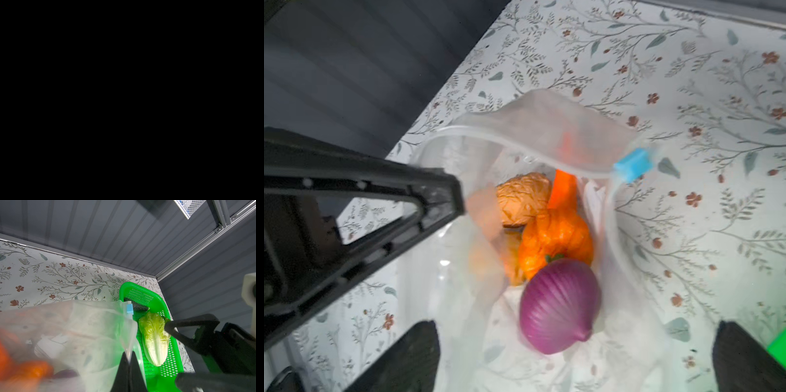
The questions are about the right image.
### what's the gap in depth from the purple onion seen at (559,305) to the orange pumpkin seen at (556,240)
Report lengths in inches. No need to be exact. Format: JSON
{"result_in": 2}

### Is the point at (576,308) farther from the camera than the carrot seen at (565,187)? Format: JSON
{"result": false}

### For this photo, is the point at (776,278) or the point at (422,230) closer to the camera? Format: JSON
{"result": "point at (422,230)"}

### Where along the depth axis is the point at (436,4), counting from the camera, in inches? No need to be exact. Format: JSON
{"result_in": 25}

### Tell me the distance from the viewpoint to the point at (765,104). Report lengths in inches. No need to be exact. Format: JSON
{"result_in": 13}

